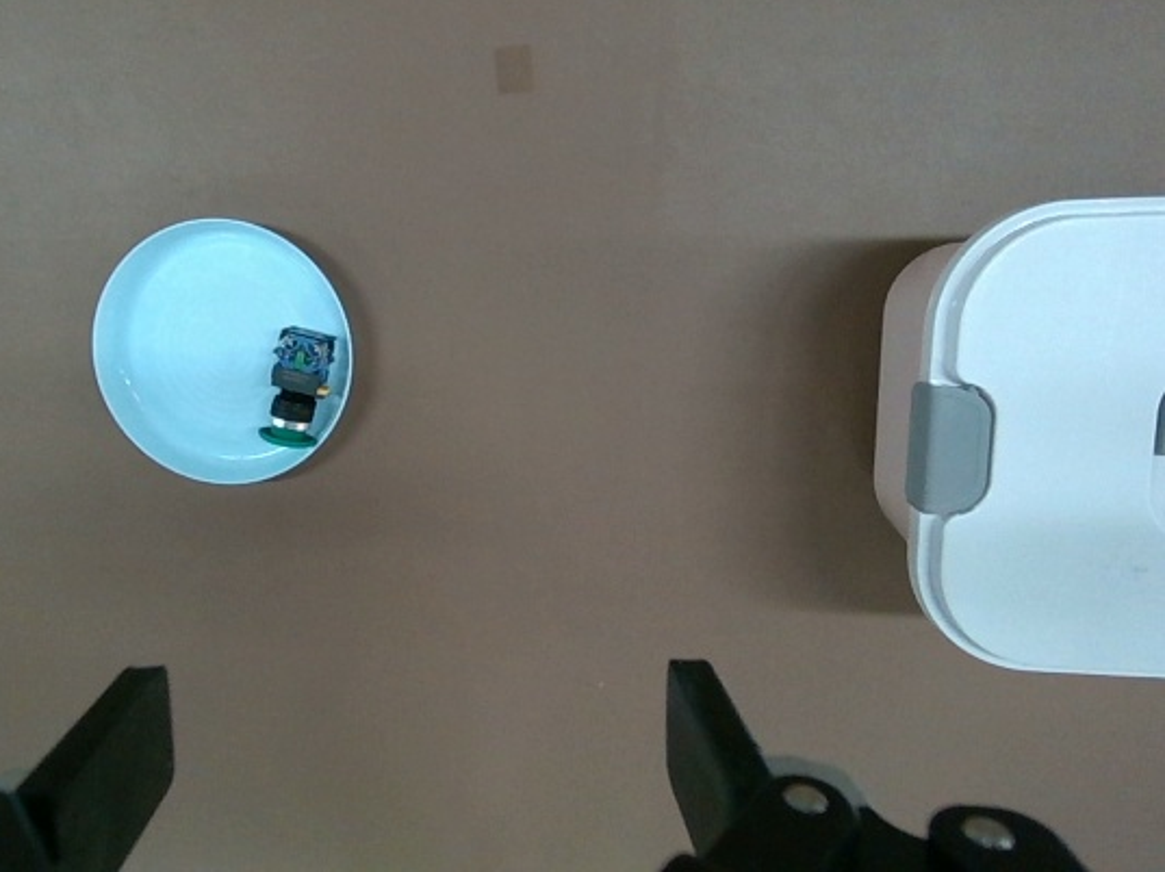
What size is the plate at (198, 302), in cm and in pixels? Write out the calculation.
Real span ≈ 18.4 cm
Edges: (223, 220), (223, 482)
Span in pixels = 482 - 220 = 262 px
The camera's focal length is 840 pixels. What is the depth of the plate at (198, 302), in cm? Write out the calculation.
Depth = focal length * real span / span in pixels = 840 * 18.4 / 262 = 59.0 cm
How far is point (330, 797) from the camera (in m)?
0.641
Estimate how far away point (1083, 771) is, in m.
0.580
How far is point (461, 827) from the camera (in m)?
0.634
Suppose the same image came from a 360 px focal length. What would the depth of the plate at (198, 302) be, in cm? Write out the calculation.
Depth = focal length * real span / span in pixels = 360 * 18.4 / 262 = 25.3 cm
